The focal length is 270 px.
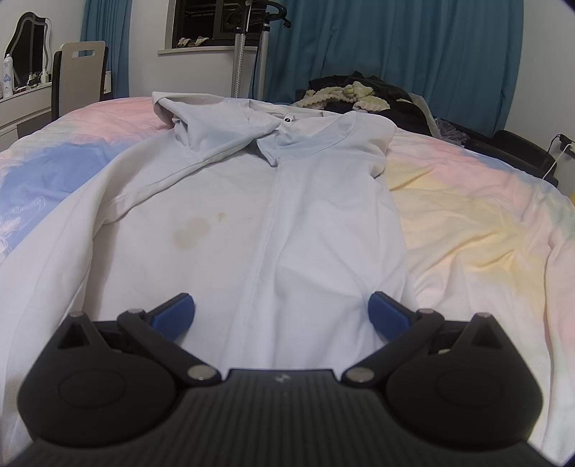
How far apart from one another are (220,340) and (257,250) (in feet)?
0.218

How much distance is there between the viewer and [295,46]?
1246 mm

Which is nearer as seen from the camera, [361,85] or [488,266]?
[488,266]

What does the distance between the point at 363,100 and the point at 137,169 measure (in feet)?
3.777

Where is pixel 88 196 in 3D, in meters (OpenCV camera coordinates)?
(-0.126, -0.023, 0.141)

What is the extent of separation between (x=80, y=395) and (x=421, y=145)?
0.588 metres

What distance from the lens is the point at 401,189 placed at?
30.1 cm

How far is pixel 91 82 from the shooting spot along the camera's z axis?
2.942 feet

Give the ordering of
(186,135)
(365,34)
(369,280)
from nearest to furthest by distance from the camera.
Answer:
(369,280) < (186,135) < (365,34)

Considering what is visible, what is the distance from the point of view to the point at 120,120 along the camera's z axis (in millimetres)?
405

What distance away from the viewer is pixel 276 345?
118 mm

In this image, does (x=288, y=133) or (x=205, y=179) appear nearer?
(x=205, y=179)

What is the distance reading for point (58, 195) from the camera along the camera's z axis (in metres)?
0.193

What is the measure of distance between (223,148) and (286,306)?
0.209m

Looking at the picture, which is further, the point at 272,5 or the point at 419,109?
the point at 419,109

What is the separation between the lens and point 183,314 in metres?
0.118

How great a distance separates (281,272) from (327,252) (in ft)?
0.106

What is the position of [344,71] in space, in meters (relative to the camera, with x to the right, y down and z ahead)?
(0.370, -0.948, 1.346)

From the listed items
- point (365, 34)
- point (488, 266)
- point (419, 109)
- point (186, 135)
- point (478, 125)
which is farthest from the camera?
point (478, 125)

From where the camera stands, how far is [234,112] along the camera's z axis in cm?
42.1

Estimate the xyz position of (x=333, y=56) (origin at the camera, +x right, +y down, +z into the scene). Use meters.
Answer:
(0.305, -1.023, 1.295)

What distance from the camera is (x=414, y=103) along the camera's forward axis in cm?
111.3

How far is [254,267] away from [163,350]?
0.323 feet
